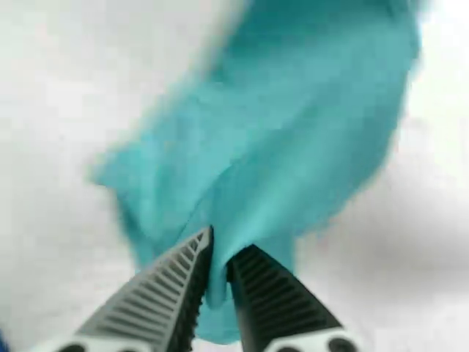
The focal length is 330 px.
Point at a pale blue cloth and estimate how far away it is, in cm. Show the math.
Pixel: (207, 150)
Endpoints: (197, 82), (343, 202)
Apparent span = √((343 − 197)² + (202 − 82)²) = 189 px
Actual span ≈ 13.2 cm
Depth = focal length × actual span / apparent span = 330 × 13.2 / 189 = 23.0 cm
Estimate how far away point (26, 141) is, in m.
0.258
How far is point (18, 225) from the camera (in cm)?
27.2
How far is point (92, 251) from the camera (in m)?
0.268
